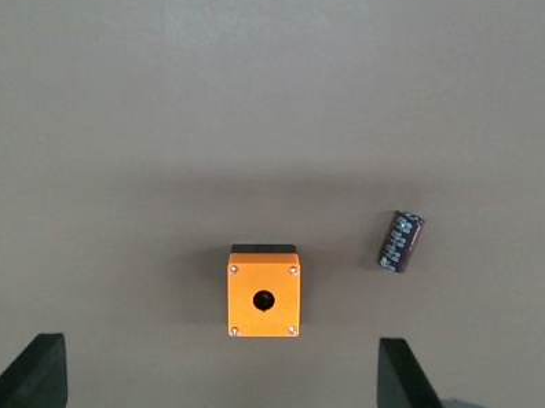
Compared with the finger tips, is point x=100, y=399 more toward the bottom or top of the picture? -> Point x=100, y=399 is closer to the bottom edge than the finger tips.
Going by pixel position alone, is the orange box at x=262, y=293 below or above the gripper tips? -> The orange box at x=262, y=293 appears above the gripper tips in the image.
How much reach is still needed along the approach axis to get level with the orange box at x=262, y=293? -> 366 millimeters forward.
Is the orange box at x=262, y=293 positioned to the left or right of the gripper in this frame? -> Looks like right.
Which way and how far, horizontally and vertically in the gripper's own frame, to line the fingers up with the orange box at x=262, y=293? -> It's 14 millimeters right and 122 millimeters down in the gripper's frame.
